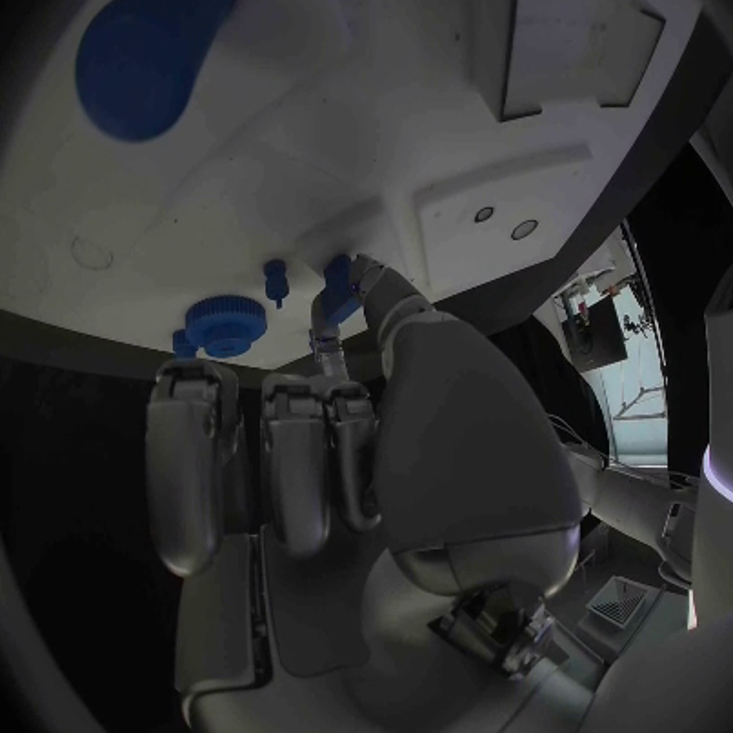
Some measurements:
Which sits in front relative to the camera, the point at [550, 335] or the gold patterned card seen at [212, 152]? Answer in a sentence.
The camera can't see the gold patterned card from here.
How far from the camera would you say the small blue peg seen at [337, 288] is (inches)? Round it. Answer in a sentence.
The camera is 5 inches from the small blue peg seen at [337, 288].
